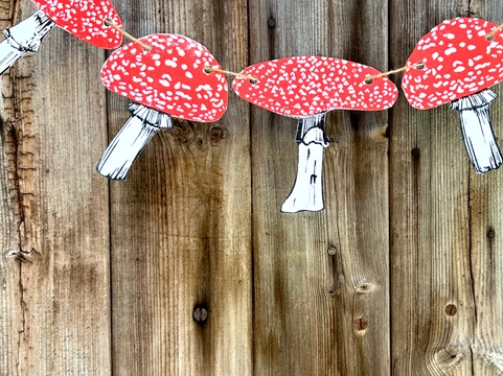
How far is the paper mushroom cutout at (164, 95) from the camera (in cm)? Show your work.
Endpoints: (124, 45), (124, 178)
Actual size: about 16.7 cm
Size in the image = 178 - 45 = 133 px
Focal length: about 670 px
Depth = focal length * actual size / size in the image = 670 * 16.7 / 133 = 84.1 cm
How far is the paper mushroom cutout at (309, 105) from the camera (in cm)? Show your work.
Endpoints: (232, 88), (398, 89)
Actual size: about 21.3 cm
Size in the image = sqrt((398 - 232)^2 + (89 - 88)^2) = 166 px
Depth = focal length * actual size / size in the image = 670 * 21.3 / 166 = 86.0 cm
